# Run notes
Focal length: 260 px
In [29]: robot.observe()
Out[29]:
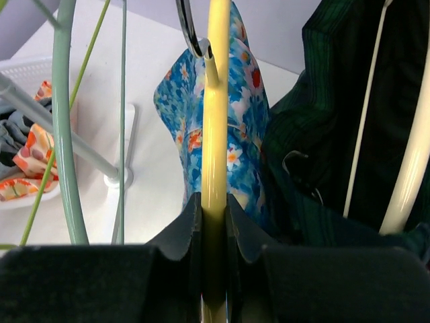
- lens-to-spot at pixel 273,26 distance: 57 centimeters.
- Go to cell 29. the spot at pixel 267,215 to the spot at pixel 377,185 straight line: 10 centimeters.
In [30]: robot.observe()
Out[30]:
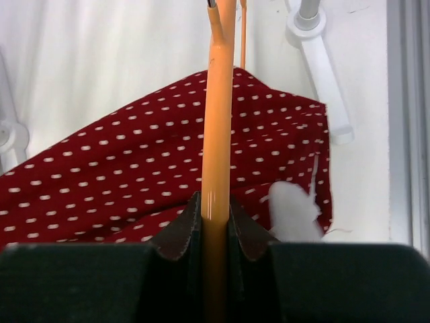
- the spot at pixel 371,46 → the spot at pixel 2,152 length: 60 centimeters.
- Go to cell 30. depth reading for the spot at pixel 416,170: 38 centimeters.
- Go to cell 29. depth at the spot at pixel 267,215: 25 centimeters.
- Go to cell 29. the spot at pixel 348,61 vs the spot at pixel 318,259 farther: The spot at pixel 348,61.
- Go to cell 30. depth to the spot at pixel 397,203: 35 centimeters.
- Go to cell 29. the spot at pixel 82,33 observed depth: 75 centimeters.
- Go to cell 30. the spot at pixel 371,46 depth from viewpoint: 38 centimeters.
